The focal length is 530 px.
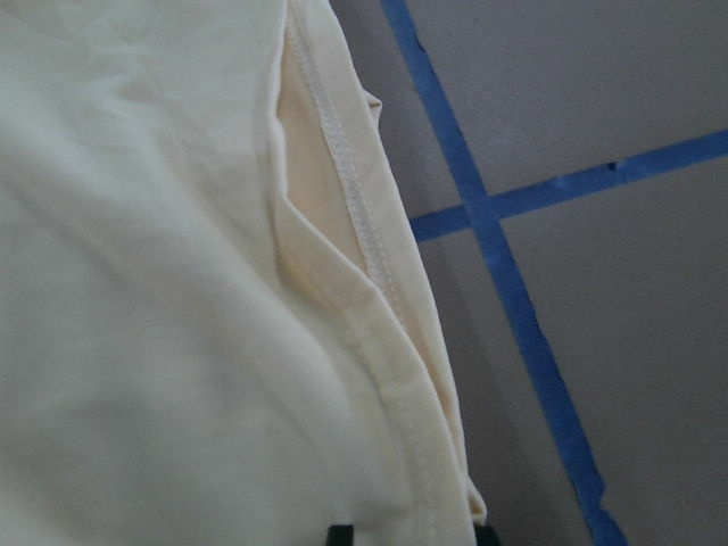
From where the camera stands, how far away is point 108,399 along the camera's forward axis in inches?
6.62

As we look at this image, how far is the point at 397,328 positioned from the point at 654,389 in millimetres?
82

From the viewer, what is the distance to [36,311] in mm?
179

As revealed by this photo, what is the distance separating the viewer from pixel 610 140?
19.7cm

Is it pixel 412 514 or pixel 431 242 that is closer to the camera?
pixel 412 514

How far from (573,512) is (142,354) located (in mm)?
142

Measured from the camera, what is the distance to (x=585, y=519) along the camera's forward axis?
0.502 feet

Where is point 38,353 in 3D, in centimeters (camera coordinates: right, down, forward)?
(-10.9, 2.7, 17.5)

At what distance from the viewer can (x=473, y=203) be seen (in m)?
0.19

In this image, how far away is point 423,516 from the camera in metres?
0.15

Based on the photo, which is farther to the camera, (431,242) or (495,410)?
(431,242)

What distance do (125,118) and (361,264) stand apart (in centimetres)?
10.9

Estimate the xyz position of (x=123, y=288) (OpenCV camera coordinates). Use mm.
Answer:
(-82, 6, 179)

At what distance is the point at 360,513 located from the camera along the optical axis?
153 mm

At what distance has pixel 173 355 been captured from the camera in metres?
0.17

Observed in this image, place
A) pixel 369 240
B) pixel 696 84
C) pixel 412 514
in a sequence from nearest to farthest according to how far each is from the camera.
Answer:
pixel 412 514
pixel 369 240
pixel 696 84

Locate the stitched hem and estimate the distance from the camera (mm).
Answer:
(377, 341), 166 mm

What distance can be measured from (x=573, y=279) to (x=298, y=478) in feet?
0.36
